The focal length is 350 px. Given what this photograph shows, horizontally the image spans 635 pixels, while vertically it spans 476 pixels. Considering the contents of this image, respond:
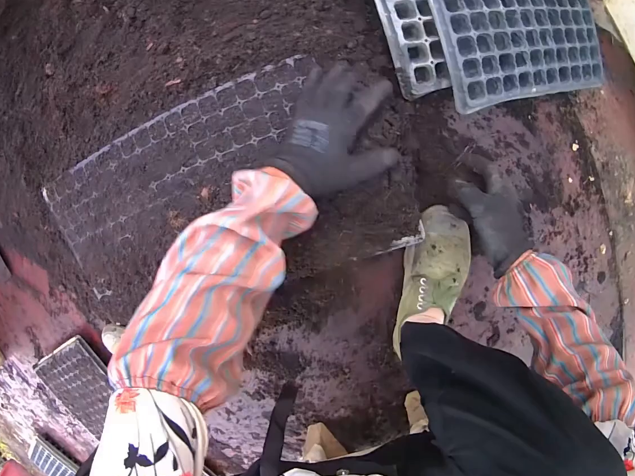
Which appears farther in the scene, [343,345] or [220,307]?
[343,345]

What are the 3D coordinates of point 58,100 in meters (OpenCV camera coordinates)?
(-0.391, -0.214, 0.394)

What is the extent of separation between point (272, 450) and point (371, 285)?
27.0cm

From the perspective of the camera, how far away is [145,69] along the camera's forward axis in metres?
0.364

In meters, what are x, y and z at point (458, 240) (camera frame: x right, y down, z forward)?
(0.186, 0.003, 0.437)

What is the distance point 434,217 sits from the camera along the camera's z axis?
43.4 cm

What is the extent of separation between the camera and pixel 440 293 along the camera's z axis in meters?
0.429

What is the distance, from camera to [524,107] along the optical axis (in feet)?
1.321

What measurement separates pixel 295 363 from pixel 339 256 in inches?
9.11

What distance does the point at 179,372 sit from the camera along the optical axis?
23.4 cm

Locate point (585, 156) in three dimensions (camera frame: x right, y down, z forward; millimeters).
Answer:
(412, -127, 410)

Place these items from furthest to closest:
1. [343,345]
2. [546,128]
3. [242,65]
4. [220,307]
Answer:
[343,345]
[546,128]
[242,65]
[220,307]

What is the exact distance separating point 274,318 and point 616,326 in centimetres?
68.2

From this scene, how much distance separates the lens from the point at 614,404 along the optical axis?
20.7 cm

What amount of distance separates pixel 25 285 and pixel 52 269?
0.137 meters

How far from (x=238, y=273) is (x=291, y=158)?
130mm

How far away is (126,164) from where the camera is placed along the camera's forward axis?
0.412 m

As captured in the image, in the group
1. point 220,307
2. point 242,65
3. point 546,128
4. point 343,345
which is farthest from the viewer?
point 343,345

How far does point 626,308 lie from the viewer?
486mm

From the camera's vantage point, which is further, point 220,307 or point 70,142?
point 70,142

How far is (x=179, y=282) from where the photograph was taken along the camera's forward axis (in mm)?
267

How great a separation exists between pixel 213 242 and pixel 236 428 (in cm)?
51.7

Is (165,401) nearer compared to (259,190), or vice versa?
(165,401)
